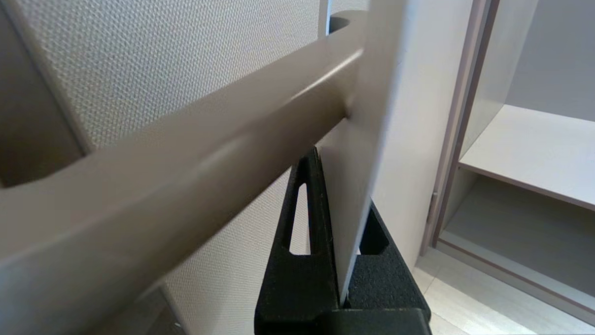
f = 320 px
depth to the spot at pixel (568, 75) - 1058 mm
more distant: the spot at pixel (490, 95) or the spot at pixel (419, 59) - the spot at pixel (490, 95)
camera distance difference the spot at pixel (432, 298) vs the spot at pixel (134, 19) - 889 mm
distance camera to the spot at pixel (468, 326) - 979 mm
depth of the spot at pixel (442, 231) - 1184 mm
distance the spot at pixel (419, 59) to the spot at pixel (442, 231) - 833 mm
